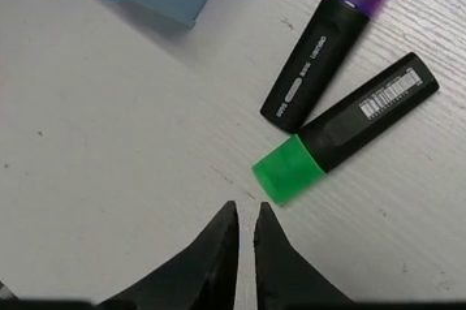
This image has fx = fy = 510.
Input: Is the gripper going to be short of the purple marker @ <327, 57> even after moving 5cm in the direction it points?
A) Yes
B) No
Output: A
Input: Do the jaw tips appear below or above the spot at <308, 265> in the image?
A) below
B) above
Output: B
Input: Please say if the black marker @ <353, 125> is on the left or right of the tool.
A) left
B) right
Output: B
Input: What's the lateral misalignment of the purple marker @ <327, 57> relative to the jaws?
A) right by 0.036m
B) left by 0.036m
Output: A
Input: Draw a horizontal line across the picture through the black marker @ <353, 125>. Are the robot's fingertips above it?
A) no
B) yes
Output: A
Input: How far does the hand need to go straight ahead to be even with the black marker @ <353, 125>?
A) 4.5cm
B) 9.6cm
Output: B
